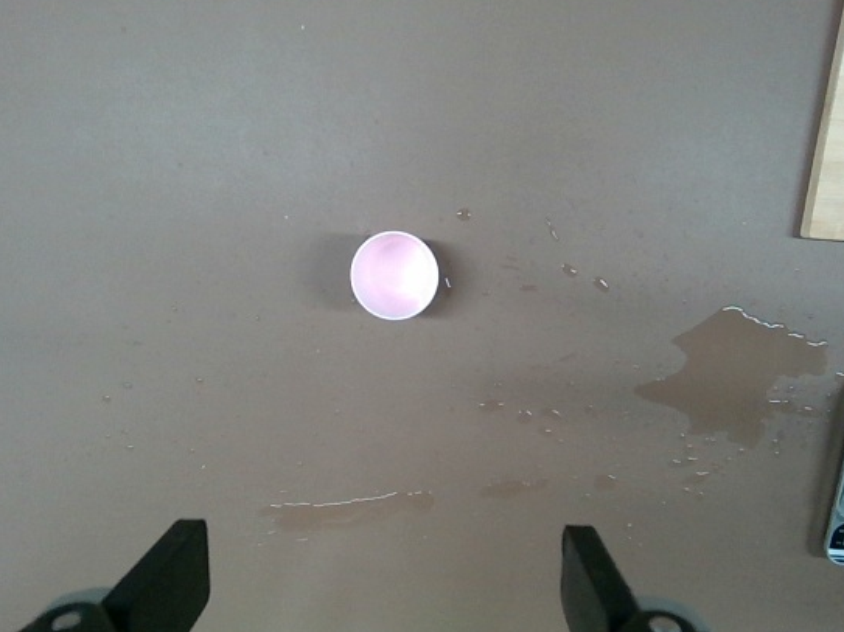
* **the pink cup vertical offset from gripper line, end-effector frame:** 3.3 in up
* **remaining gripper advance to the pink cup:** 16.5 in
